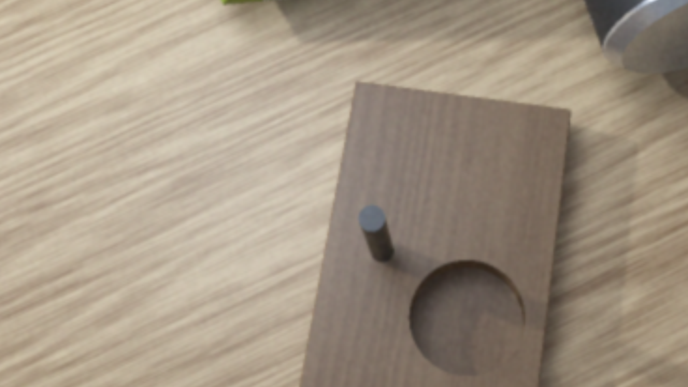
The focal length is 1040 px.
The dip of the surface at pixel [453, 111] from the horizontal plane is 0°.
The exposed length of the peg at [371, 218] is 4.0 centimeters.
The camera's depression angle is 73°.
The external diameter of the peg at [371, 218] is 0.7 centimeters.
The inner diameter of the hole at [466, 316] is 3.4 centimeters.
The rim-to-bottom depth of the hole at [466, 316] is 1.2 centimeters.
